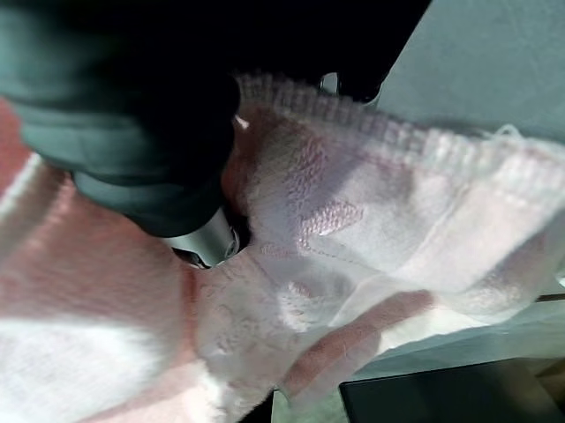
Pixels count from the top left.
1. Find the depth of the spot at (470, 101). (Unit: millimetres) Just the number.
177
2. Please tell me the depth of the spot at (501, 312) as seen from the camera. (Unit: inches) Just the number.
5.7
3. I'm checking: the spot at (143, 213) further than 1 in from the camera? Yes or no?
yes
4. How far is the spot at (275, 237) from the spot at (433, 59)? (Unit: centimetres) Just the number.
14.4
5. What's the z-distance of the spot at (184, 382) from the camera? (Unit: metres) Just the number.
0.149
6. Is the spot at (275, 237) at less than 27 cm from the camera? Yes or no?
yes
